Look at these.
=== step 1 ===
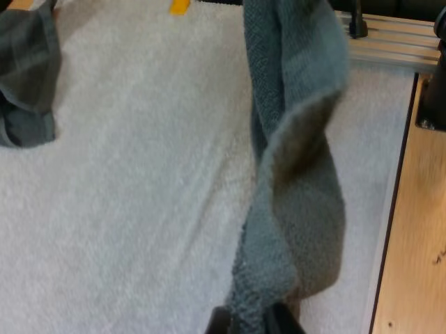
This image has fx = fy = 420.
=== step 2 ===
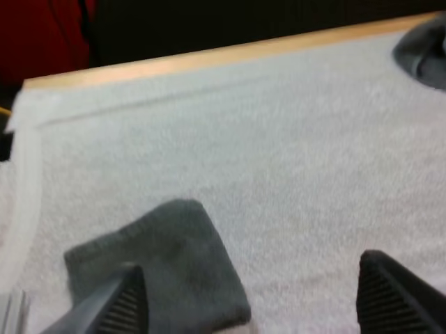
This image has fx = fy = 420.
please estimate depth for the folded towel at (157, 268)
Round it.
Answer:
35 centimetres
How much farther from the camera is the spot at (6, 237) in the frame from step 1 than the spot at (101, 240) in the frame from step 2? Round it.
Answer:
11 centimetres
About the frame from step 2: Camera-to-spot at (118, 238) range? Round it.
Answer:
38 centimetres
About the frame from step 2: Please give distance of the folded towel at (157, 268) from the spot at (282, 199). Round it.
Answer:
13 centimetres
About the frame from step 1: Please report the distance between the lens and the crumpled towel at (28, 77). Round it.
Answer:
59 centimetres
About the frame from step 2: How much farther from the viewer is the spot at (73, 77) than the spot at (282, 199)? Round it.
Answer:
14 centimetres
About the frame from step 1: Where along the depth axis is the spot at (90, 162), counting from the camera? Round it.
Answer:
53 centimetres
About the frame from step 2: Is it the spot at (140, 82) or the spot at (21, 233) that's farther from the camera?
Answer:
The spot at (140, 82)
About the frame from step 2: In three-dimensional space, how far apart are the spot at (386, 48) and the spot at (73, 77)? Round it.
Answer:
40 centimetres
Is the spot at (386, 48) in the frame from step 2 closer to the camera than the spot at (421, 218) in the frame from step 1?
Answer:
No
